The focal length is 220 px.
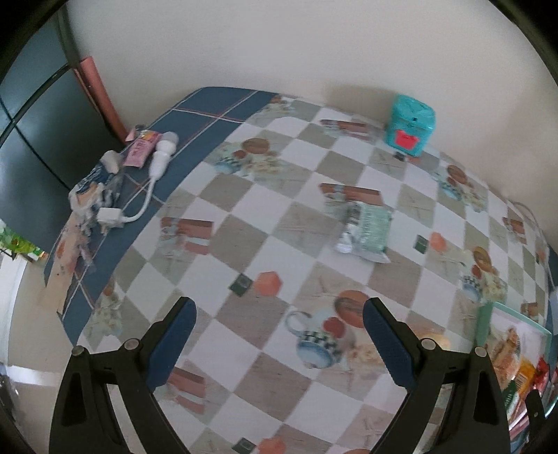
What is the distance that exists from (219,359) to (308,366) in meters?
0.100

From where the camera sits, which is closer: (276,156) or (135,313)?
(135,313)

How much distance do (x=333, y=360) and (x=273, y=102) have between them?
0.494m

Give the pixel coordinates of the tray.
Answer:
(486, 323)

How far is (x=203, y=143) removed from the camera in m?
0.367

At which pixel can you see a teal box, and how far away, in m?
(409, 129), 0.273 m

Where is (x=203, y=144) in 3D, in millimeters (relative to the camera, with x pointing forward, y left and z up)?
(366, 143, 184)

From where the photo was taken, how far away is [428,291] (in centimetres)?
22.1

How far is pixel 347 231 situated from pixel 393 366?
182 mm

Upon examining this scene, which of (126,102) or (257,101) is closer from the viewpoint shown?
(257,101)

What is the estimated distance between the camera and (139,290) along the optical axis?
25.0cm

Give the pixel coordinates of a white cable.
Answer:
(145, 206)

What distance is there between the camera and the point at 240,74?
43.2cm

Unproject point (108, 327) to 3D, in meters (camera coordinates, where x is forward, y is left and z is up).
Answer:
(0.226, 0.252, -0.129)

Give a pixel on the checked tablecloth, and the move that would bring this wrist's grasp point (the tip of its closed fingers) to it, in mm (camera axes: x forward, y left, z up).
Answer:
[244,244], offset (139, 42, 30)

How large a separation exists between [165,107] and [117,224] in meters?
0.699

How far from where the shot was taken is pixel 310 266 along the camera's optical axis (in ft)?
0.823

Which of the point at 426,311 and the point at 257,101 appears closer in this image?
the point at 426,311

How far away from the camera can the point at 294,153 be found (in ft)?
1.096

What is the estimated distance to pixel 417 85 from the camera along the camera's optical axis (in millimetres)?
251

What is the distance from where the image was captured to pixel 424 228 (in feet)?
0.847

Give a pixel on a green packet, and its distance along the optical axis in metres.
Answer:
[367, 230], 0.235 metres
